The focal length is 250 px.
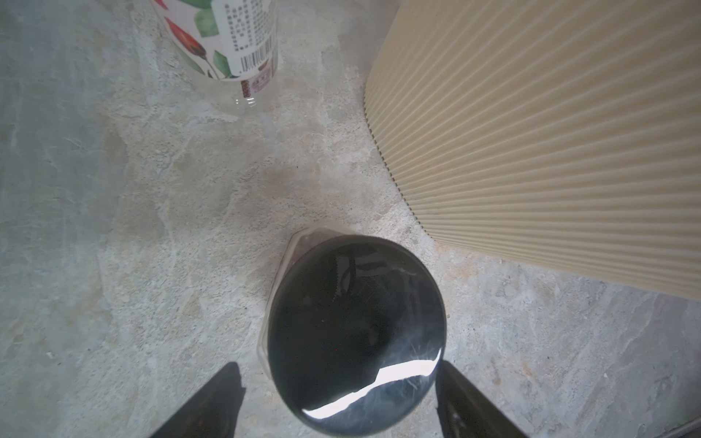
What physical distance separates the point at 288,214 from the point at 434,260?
14.8 cm

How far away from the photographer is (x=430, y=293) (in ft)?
0.35

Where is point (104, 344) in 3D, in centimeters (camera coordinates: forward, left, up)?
(17.7, 17.1, -7.7)

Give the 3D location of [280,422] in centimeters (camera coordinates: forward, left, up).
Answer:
(20.8, 5.0, -15.3)

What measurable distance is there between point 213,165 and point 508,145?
197mm

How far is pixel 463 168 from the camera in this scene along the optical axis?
151mm

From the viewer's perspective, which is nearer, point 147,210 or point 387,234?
point 147,210

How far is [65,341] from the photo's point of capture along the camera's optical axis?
0.17m

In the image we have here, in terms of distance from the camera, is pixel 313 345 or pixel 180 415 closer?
pixel 180 415

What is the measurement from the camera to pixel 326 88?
21.7 centimetres

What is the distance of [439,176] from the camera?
0.17 m

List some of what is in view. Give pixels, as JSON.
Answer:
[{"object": "squat clear black-lidded jar", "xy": [354, 311]}, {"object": "labelled clear jar", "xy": [234, 46]}]

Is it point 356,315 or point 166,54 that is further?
point 166,54

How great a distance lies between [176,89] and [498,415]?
0.839 feet

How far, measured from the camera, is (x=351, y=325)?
0.10 m

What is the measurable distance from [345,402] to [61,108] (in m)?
0.25

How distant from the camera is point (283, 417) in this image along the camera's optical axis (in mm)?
209

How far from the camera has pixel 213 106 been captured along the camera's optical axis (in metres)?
0.19
